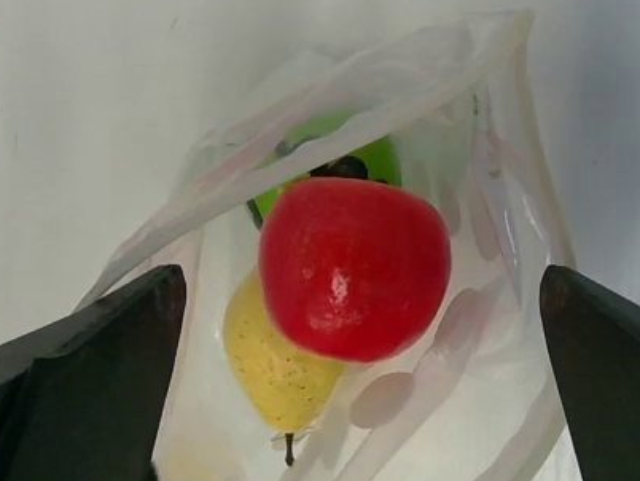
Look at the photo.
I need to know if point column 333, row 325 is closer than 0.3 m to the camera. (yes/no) Yes.
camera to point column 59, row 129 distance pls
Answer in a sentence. The camera sees point column 59, row 129 at a depth of 0.447 m.
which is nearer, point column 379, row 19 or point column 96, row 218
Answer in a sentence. Comparing point column 379, row 19 and point column 96, row 218, the smaller distance from the camera belongs to point column 379, row 19.
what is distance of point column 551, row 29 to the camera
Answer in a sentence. The camera's distance to point column 551, row 29 comes out to 0.321 m.
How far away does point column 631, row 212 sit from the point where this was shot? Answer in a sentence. From the viewpoint of this photo, point column 631, row 212 is 0.314 m away.
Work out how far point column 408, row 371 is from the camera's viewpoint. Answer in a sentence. In camera coordinates, point column 408, row 371 has a depth of 0.366 m.
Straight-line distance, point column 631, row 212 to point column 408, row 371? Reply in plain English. Straight-line distance, point column 631, row 212 to point column 408, row 371: 0.152 m.
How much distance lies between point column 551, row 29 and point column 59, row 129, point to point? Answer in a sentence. Measured point to point, point column 551, row 29 and point column 59, row 129 are 0.334 m apart.
